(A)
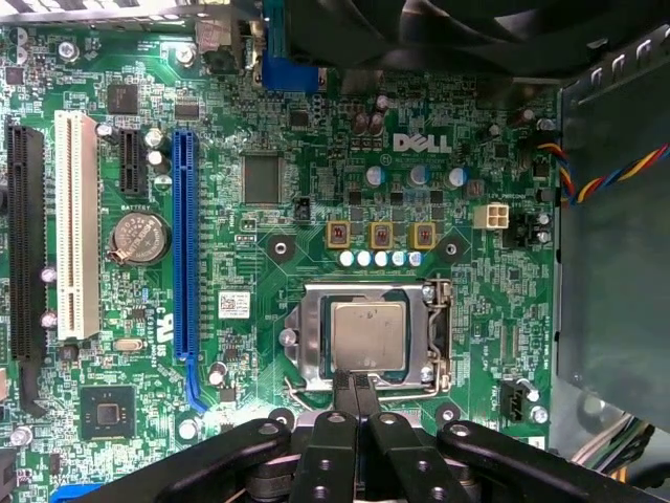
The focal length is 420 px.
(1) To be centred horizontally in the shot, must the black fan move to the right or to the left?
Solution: Left
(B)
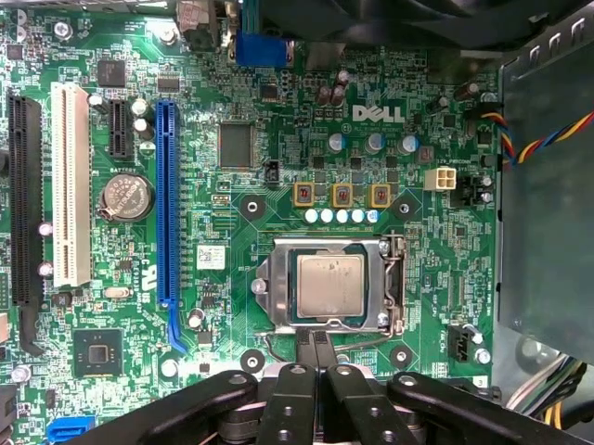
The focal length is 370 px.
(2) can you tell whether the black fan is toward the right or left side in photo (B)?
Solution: Right
